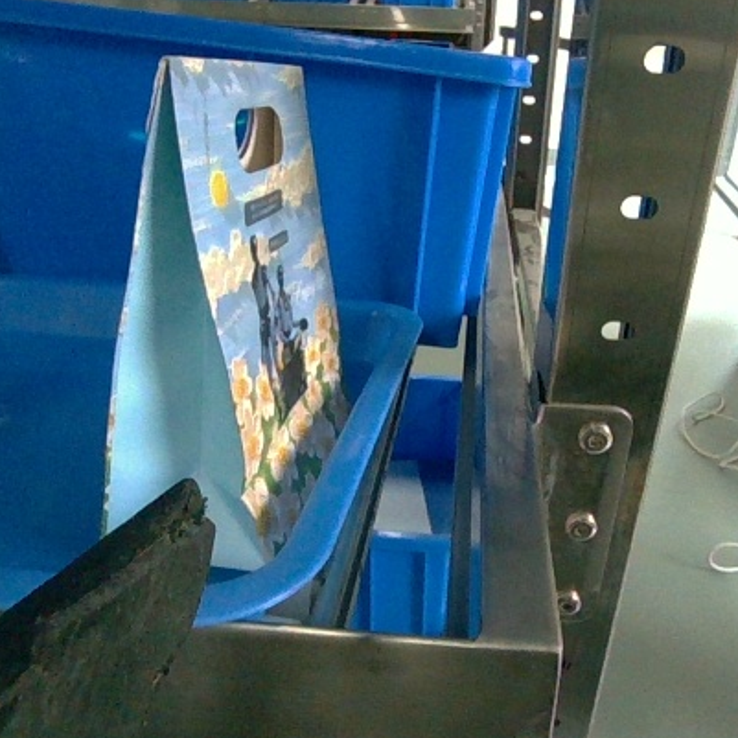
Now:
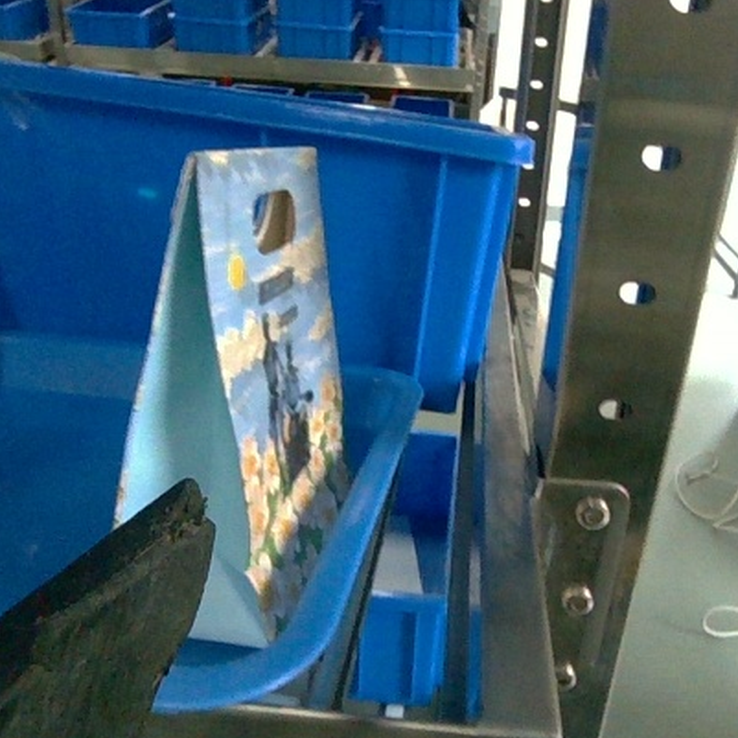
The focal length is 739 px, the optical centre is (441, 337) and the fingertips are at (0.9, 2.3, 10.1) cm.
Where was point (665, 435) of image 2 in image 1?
[668, 358]
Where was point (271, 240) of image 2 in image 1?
[257, 160]
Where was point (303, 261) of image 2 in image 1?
[292, 184]
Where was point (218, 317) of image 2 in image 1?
[200, 233]
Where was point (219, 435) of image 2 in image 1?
[209, 357]
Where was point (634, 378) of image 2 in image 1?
[636, 296]
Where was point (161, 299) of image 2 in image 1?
[140, 214]
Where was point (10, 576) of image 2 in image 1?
[12, 511]
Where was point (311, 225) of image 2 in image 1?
[300, 147]
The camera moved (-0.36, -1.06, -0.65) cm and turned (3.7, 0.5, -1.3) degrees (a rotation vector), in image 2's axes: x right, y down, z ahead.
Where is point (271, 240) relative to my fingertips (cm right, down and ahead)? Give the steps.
Same point in image 1: (257, 160)
Lens distortion: small
Without the rotation = (257, 160) rotated by (-3.7, -0.5, 1.3) degrees = (256, 205)
Shift in y = 205 - 240 = -35 px
Pixels from centre = 205 - 337 = -132 px
Depth = (focal length * move down - pixels from centre * move ahead) / shift = (739 * (-1.06) - (-132) * (-0.65)) / (-35) = (-783.34 - 85.8) / (-35) = -869.14 / (-35) = 24.8 cm
Right of the camera = (x - centre x) * depth / focal length = (271 - 441) * 24.8 / 739 = -5.7 cm
Down from the camera = (y - centre y) * depth / focal length = (240 - 337) * 24.8 / 739 = -3.3 cm
From the fingertips = (right, down, depth) - fingertips = (-5.7, -3.3, 24.8) - (0.9, 2.3, 10.1) = (-6.6, -5.6, 14.7) cm
Between the fingers? no
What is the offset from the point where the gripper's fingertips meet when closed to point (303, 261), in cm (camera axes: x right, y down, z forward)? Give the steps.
Same point in image 1: (292, 184)
Lens distortion: small
Without the rotation = (292, 184) rotated by (-3.7, -0.5, 1.3) degrees = (290, 230)
Shift in y = 230 - 261 = -31 px
Pixels from centre = 230 - 337 = -107 px
Depth = (focal length * move down - pixels from centre * move ahead) / shift = (739 * (-1.06) - (-107) * (-0.65)) / (-31) = (-783.34 - 69.55) / (-31) = -852.89 / (-31) = 27.5 cm
Right of the camera = (x - centre x) * depth / focal length = (303 - 441) * 27.5 / 739 = -5.1 cm
Down from the camera = (y - centre y) * depth / focal length = (261 - 337) * 27.5 / 739 = -2.8 cm
From the fingertips = (right, down, depth) - fingertips = (-5.1, -2.8, 27.5) - (0.9, 2.3, 10.1) = (-6.0, -5.1, 17.4) cm
Between the fingers? no
